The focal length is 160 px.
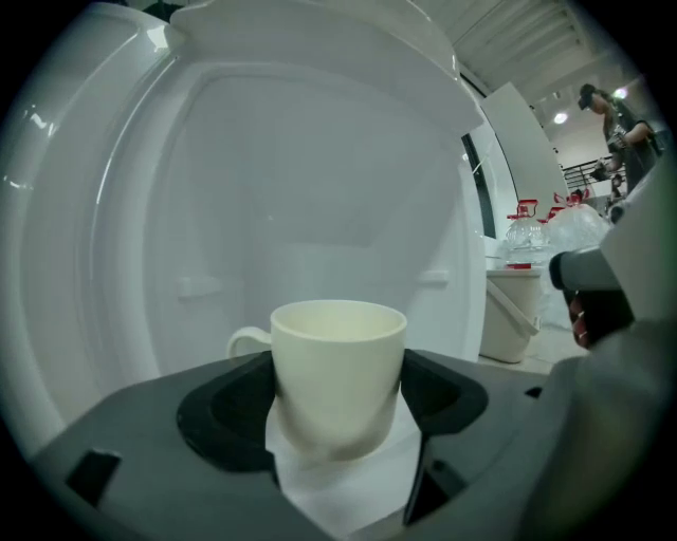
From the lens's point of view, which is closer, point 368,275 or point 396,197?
point 396,197

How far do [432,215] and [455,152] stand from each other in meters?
0.08

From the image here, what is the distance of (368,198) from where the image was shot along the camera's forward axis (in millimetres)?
211

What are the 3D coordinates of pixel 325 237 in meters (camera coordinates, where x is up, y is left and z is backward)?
(0.050, 0.019, -0.237)

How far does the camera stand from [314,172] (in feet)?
0.71

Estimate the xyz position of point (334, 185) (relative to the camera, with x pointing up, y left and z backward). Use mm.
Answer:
(125, 4, -219)

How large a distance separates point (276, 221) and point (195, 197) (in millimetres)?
149

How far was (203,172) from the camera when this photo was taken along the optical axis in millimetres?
193

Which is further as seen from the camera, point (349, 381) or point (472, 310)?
point (472, 310)

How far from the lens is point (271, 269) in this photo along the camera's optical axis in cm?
22.3

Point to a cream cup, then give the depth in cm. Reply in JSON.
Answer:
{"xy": [340, 373], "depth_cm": 5.5}

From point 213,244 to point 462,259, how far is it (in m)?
0.32

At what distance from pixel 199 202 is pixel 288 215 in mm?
150

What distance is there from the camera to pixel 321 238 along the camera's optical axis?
237 millimetres

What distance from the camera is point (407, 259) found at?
192 millimetres

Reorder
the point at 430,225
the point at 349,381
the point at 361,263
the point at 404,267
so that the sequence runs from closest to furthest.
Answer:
the point at 349,381, the point at 430,225, the point at 404,267, the point at 361,263

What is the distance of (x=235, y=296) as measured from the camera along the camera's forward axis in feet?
0.69

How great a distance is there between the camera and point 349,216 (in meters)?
0.23
